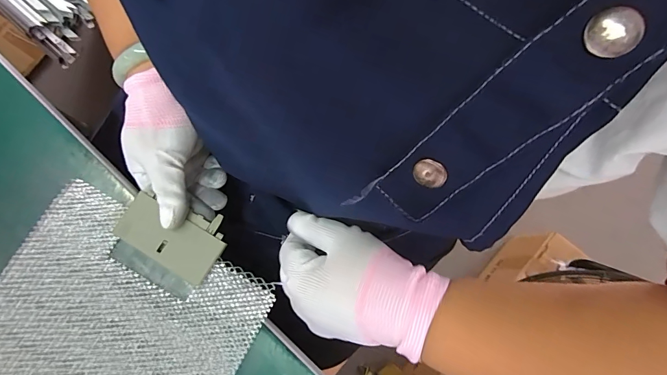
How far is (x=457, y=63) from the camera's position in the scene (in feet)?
0.46

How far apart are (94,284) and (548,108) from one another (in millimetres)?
329

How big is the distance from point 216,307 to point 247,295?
2.7 centimetres

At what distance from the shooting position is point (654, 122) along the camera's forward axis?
12.0cm

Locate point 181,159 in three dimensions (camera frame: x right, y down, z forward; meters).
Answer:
(-0.122, -0.023, 0.287)

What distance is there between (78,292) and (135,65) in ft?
0.61

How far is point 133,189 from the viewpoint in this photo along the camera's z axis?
0.31 meters

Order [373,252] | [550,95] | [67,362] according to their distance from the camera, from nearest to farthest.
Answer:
1. [550,95]
2. [373,252]
3. [67,362]

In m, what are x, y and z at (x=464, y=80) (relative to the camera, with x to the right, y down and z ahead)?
(0.049, -0.041, 0.141)

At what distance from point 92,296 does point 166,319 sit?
64 millimetres

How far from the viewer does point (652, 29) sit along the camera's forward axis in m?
0.11

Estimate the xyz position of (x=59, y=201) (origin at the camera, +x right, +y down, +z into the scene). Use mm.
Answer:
(-230, 12, 296)

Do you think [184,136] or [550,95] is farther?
[184,136]

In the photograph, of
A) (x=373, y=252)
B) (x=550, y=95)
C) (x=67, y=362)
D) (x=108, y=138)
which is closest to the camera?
(x=550, y=95)

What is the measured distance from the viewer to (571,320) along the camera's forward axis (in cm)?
22.5

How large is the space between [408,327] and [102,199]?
264mm

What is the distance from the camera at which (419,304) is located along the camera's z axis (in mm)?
239

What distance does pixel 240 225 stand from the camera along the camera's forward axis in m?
0.36

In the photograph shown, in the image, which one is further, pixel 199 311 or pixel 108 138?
pixel 108 138

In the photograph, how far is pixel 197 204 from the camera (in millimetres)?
305

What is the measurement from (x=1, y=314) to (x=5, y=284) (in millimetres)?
23

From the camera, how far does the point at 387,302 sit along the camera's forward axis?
0.24m

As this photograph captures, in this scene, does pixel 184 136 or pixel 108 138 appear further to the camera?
pixel 108 138
